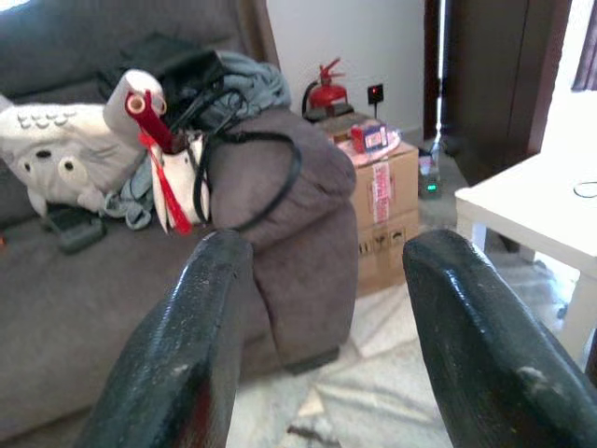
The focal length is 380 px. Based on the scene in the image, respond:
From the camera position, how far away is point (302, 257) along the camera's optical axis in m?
0.745

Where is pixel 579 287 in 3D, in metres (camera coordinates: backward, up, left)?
(-0.712, -0.121, -0.535)

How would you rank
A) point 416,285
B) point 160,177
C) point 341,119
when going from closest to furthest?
point 416,285
point 160,177
point 341,119

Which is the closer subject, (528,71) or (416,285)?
(416,285)

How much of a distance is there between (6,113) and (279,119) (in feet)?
1.979

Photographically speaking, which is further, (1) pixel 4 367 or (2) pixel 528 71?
(2) pixel 528 71

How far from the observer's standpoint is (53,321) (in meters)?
0.667

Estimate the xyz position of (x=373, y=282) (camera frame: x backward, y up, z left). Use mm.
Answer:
(-1116, -175, -217)

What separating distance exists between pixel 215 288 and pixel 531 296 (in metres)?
1.180

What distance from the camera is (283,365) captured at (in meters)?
0.902

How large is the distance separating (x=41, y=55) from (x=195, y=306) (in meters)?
1.141

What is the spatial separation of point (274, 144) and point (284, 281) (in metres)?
0.273

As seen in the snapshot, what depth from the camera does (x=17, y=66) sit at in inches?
35.89

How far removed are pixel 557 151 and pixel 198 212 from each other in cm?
92.3

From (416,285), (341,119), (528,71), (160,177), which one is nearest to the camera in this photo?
(416,285)

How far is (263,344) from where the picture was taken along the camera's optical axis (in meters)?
0.835

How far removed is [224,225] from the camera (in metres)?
0.666

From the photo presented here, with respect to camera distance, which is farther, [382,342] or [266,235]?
[382,342]

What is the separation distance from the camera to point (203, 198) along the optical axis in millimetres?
758

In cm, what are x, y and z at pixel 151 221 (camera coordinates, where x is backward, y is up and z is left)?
(-82.5, 0.4, 32.8)

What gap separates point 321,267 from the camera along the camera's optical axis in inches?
30.45

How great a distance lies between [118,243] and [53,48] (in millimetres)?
548

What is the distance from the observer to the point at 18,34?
2.949 feet
